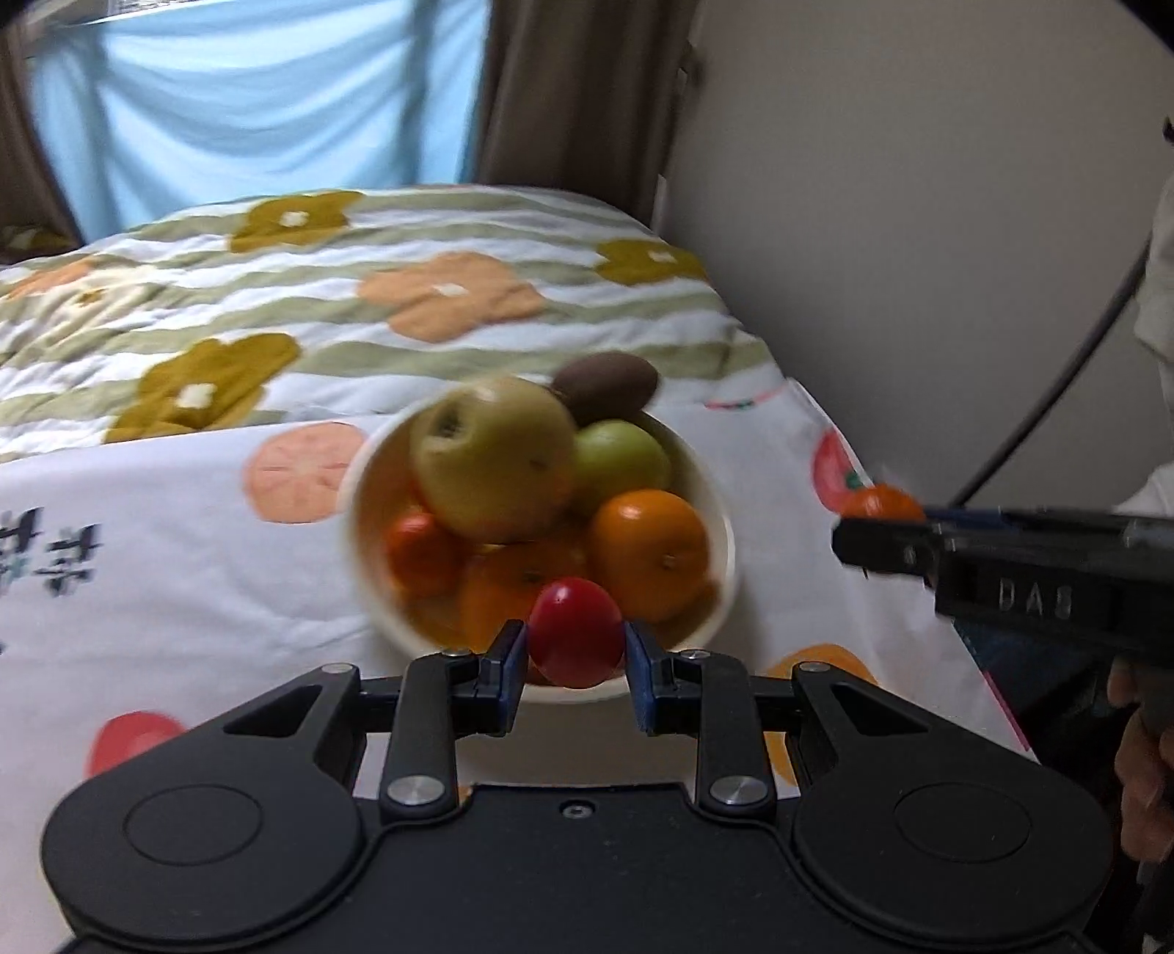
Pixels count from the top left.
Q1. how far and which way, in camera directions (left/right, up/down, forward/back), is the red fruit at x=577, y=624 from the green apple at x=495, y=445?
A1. Right 3.2 centimeters, down 5.4 centimeters and back 7.3 centimeters

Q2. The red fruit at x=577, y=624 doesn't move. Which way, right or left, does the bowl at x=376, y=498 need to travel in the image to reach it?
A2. Right

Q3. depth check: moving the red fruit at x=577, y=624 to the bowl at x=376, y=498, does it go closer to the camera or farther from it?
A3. Farther

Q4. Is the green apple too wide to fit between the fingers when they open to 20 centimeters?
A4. No

